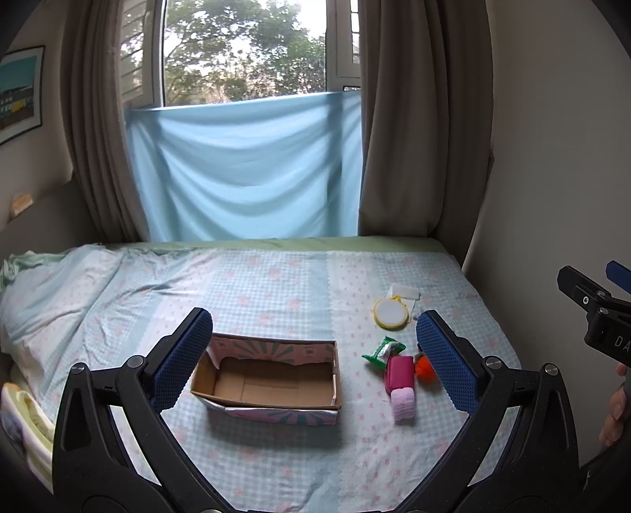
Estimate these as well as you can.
Pixel [408, 96] has a depth from the camera of 744 mm.
Pixel [108, 248] and pixel [140, 329] differ in depth, and the closer of them is pixel [140, 329].
Along the optical axis, pixel [341, 212] is offset behind pixel [387, 432] by 855 mm.
Looking through the camera, pixel [273, 132] is about 1036 mm away.
The distance of pixel [273, 132] from pixel [387, 432] is about 1181 mm.
In camera coordinates, pixel [274, 125] has a depth of 1021 mm.
The direct distance between pixel [341, 212] and pixel [274, 125] works out to 553 mm.
The Euclidean distance from pixel [108, 248] to pixel [408, 96] measures 1644 mm.
